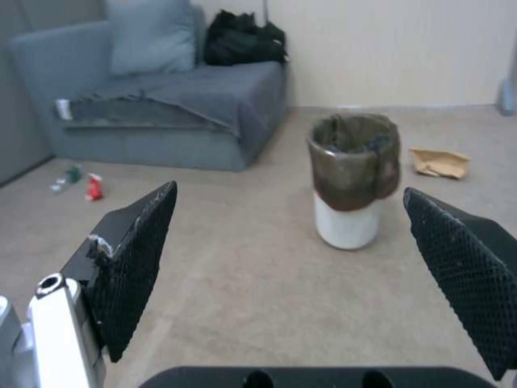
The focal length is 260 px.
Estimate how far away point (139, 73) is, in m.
1.70
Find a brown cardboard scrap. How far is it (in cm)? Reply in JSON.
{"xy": [433, 163], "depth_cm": 102.7}
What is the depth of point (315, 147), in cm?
73.0
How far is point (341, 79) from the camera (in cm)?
166.4
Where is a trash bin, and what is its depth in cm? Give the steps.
Position in the image: (367, 165)
Edge pixels: (313, 182), (398, 181)
Apparent size = √((398 - 313)² + (182 - 181)²) = 85 px
Actual size ≈ 22.8 cm
Distance from the camera = focal length · actual size / apparent size = 260 · 22.8 / 85 = 69.7 cm
